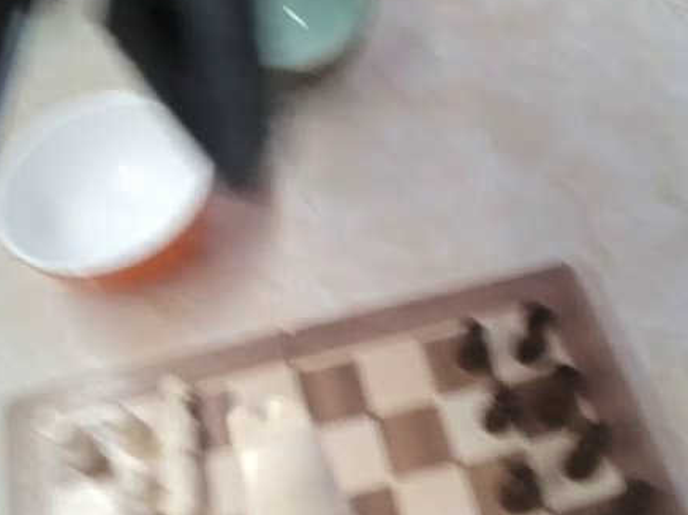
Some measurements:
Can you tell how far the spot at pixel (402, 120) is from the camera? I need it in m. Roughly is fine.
Around 0.48 m
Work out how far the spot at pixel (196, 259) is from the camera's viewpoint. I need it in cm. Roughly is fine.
Around 44 cm
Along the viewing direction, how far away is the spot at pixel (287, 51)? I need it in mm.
Around 495 mm
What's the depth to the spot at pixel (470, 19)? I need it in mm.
Around 533 mm
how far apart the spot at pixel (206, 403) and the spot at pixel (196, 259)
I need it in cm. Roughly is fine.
Around 10 cm
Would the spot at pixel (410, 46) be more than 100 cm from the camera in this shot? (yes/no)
No
